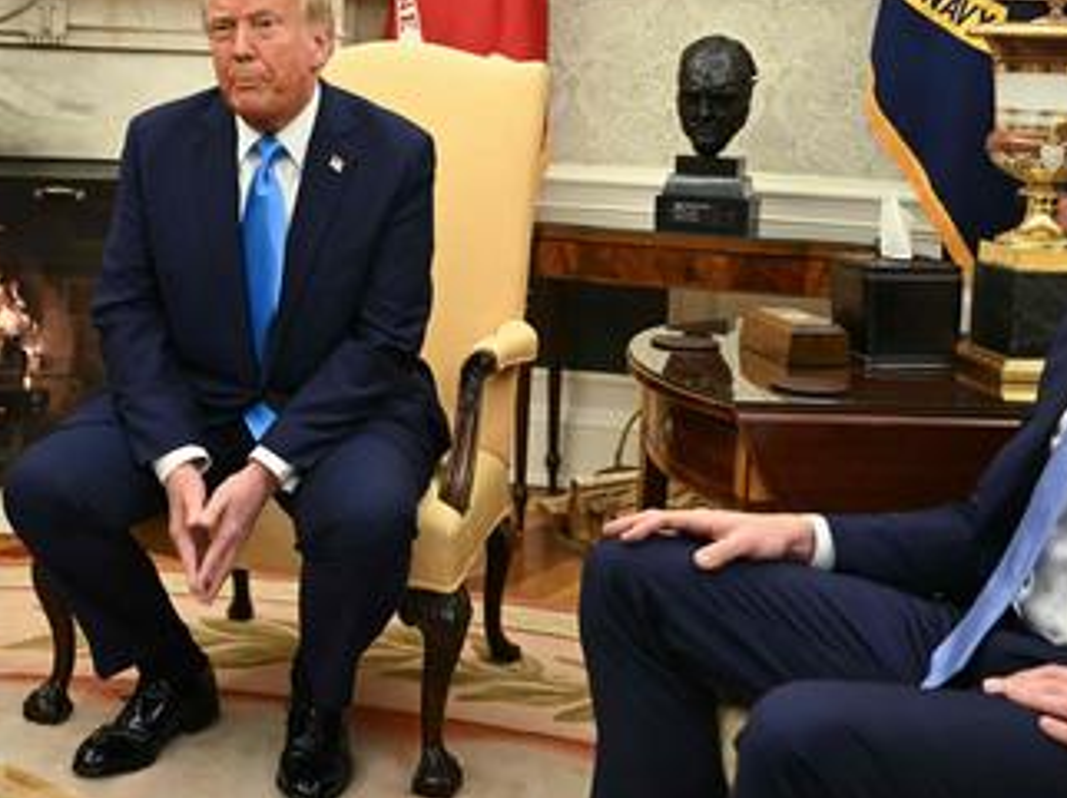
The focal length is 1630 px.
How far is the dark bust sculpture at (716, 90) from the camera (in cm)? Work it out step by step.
Opposite edges: (716, 34), (716, 160)
Physical size ≈ 36.5 cm
Size in pixels = 160 - 34 = 126 px
Distance from the camera = focal length * physical size / size in pixels = 1630 * 36.5 / 126 = 472.2 cm
